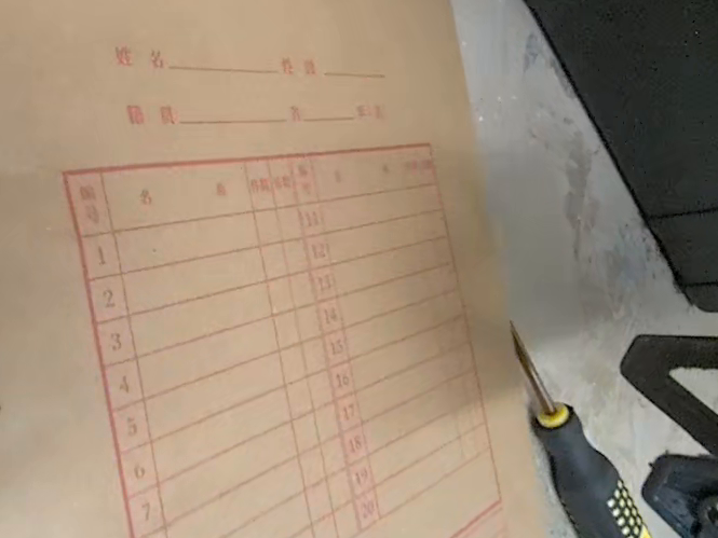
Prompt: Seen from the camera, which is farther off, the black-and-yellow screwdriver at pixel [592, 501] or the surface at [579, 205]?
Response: The surface at [579, 205]

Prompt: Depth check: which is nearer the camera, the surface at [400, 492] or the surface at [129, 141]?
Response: The surface at [129, 141]

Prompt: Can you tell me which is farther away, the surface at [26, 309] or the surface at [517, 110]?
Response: The surface at [517, 110]

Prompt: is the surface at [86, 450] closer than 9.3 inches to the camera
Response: Yes

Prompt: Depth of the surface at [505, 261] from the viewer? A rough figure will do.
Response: 14 inches

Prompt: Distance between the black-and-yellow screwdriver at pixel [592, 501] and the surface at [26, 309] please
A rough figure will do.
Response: 11 inches

